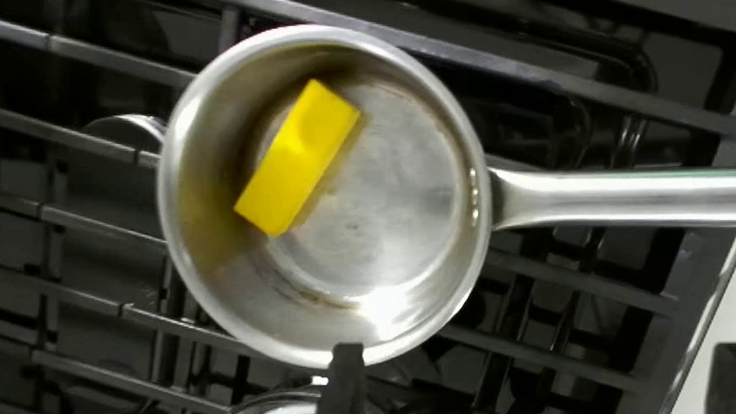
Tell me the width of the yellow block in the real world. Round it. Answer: approx. 0.03 metres
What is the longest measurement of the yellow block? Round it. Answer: approx. 0.08 metres
